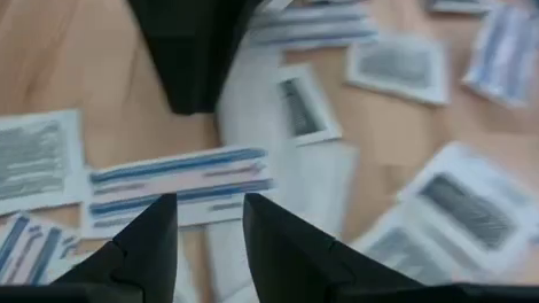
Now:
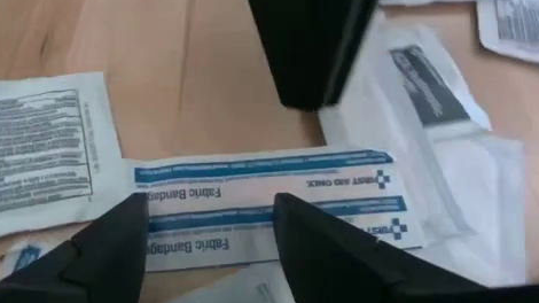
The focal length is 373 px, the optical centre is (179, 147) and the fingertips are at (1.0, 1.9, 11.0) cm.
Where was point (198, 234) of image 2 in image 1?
[128, 212]
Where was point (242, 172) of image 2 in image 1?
[161, 170]
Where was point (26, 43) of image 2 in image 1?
[18, 86]
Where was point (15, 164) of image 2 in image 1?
[14, 170]
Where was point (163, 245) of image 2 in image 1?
[105, 220]
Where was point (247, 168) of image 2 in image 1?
[164, 167]
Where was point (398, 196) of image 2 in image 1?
[264, 181]
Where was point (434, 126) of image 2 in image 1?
[298, 136]
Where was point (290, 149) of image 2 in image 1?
[194, 152]
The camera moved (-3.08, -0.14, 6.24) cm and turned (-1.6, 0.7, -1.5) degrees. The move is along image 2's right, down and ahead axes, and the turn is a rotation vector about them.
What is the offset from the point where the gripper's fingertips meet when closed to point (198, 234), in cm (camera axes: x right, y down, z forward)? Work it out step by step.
Match in image 1: (128, 212)
Lens distortion: small
Without the rotation = (128, 212) rotated by (1.6, -0.7, 1.5) degrees = (122, 200)
Parallax in x = 122 - 198 = -76 px
Pixels from centre = 122 - 179 = -57 px
Depth = (focal length * move right - pixels from centre * move ahead) / parallax = (373 * (-3.08) - (-57) * 6.24) / (-76) = (-1148.84 - (-355.68)) / (-76) = -793.16 / (-76) = 10.4 cm
Right of the camera = (x - centre x) * depth / focal length = (198 - 179) * 10.4 / 373 = 0.5 cm
Down from the camera = (y - centre y) * depth / focal length = (234 - 147) * 10.4 / 373 = 2.4 cm
From the fingertips = (right, down, depth) - fingertips = (0.5, 2.4, 10.4) - (1.0, 1.9, 11.0) = (-0.5, 0.5, -0.6) cm
If I closed now, would that point be between the fingertips? yes
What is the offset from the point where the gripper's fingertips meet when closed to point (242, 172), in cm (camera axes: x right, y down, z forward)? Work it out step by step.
Match in image 1: (161, 170)
Lens distortion: small
Without the rotation = (161, 170) rotated by (1.6, -0.7, 1.5) degrees = (156, 159)
Parallax in x = 156 - 242 = -86 px
Pixels from centre = 156 - 179 = -23 px
Depth = (focal length * move right - pixels from centre * move ahead) / parallax = (373 * (-3.08) - (-23) * 6.24) / (-86) = (-1148.84 - (-143.52)) / (-86) = -1005.32 / (-86) = 11.7 cm
Right of the camera = (x - centre x) * depth / focal length = (242 - 179) * 11.7 / 373 = 2.0 cm
Down from the camera = (y - centre y) * depth / focal length = (172 - 147) * 11.7 / 373 = 0.8 cm
From the fingertips = (right, down, depth) - fingertips = (2.0, 0.8, 11.7) - (1.0, 1.9, 11.0) = (1.0, -1.1, 0.7) cm
If I closed now, would that point be between the fingertips? maybe
